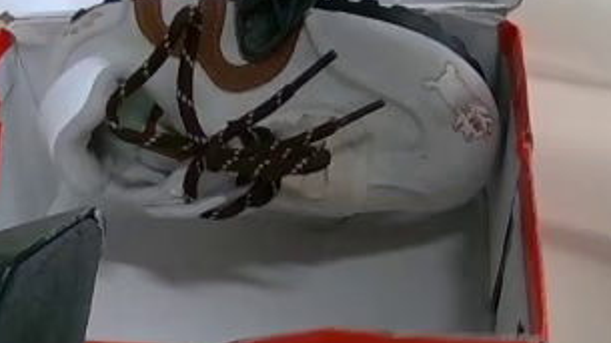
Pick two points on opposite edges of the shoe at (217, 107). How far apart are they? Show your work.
Actual span ≈ 15.2 cm
Opposite edges: (43, 107), (495, 107)
Span in the image = 495 - 43 = 452 px
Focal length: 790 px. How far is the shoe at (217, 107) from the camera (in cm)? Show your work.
Depth = focal length * actual span / span in the image = 790 * 15.2 / 452 = 26.6 cm
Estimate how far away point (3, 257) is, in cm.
7.9
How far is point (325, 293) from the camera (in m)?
0.270
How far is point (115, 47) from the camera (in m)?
0.272
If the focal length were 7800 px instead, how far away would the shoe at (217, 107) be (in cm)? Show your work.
Depth = focal length * actual span / span in the image = 7800 * 15.2 / 452 = 262.3 cm
